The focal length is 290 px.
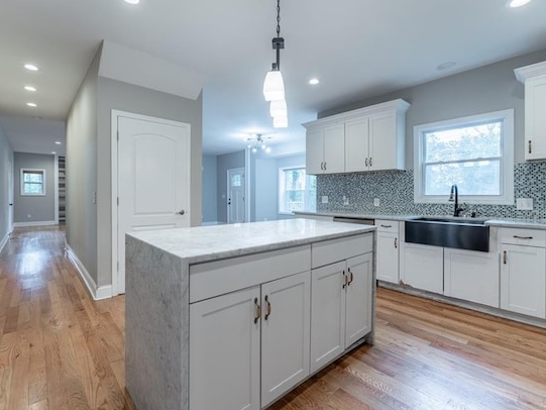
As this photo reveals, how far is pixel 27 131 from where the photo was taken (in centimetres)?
697

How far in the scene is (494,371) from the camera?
1.98m

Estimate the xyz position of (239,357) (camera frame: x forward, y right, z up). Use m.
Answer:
(1.35, -0.16, -0.71)

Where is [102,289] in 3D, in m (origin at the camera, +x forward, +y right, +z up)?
(3.10, -1.85, -0.91)

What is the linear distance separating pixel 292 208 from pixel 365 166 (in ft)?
14.5

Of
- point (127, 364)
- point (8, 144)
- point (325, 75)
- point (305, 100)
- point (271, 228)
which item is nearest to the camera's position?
point (127, 364)

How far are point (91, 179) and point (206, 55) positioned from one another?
77.1 inches

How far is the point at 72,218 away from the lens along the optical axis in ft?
16.4

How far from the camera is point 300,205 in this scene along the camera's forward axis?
26.8 ft

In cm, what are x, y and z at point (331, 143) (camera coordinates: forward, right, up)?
(452, 89, 94)

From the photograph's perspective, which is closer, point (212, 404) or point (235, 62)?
point (212, 404)

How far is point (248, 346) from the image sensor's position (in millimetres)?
1384

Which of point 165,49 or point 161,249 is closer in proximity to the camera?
point 161,249

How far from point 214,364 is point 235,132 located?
19.9ft

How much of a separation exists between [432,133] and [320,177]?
182cm

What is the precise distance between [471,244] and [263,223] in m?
2.13

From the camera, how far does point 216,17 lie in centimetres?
239

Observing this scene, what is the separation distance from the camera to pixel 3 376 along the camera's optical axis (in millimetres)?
1761

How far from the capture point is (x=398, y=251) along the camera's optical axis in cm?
355

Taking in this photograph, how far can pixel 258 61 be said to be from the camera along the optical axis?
317cm

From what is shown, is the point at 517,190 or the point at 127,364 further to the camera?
the point at 517,190

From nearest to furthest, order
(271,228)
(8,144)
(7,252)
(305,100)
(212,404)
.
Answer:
1. (212,404)
2. (271,228)
3. (305,100)
4. (7,252)
5. (8,144)

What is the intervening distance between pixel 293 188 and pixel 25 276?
6.16 m
